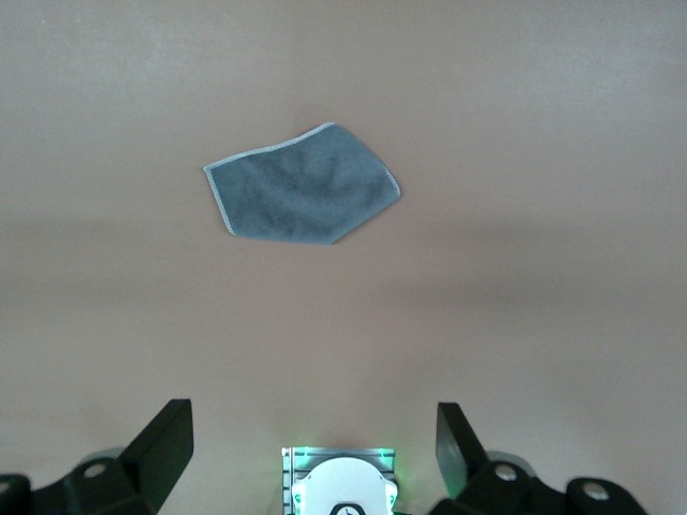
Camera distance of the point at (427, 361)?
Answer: 66 cm
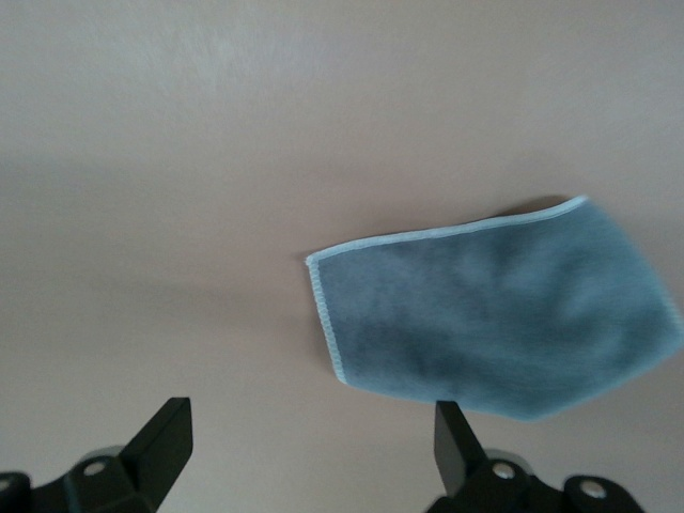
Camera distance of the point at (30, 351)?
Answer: 32 cm
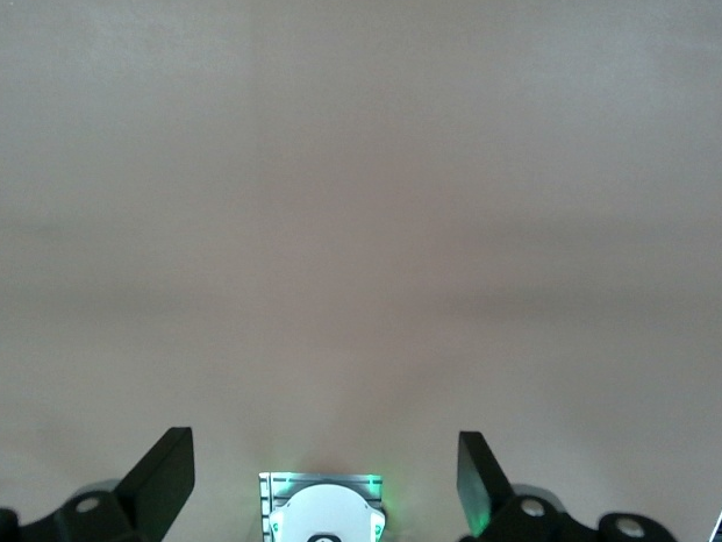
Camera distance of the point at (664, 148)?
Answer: 55 cm
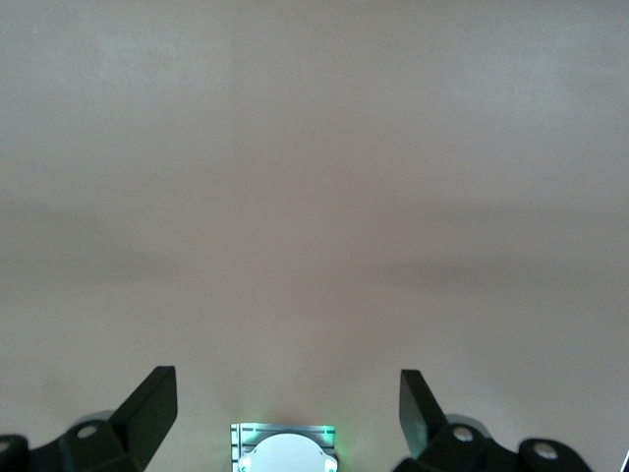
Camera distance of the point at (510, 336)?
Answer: 65 cm
